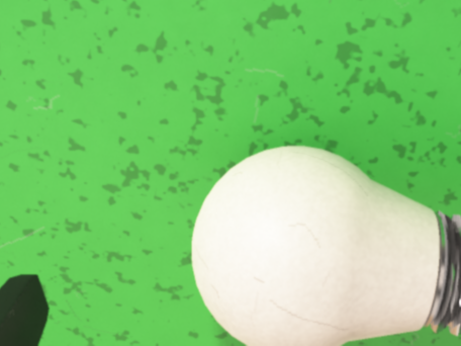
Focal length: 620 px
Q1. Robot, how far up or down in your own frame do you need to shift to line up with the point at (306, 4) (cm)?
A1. up 3.1

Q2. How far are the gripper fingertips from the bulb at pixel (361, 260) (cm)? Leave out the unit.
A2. 0.9

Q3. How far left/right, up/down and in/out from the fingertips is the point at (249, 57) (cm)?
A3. left 1.0, then up 2.2, then forward 2.3

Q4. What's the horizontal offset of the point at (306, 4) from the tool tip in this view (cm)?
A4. left 0.2

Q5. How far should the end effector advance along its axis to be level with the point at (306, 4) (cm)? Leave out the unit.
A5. 2.2

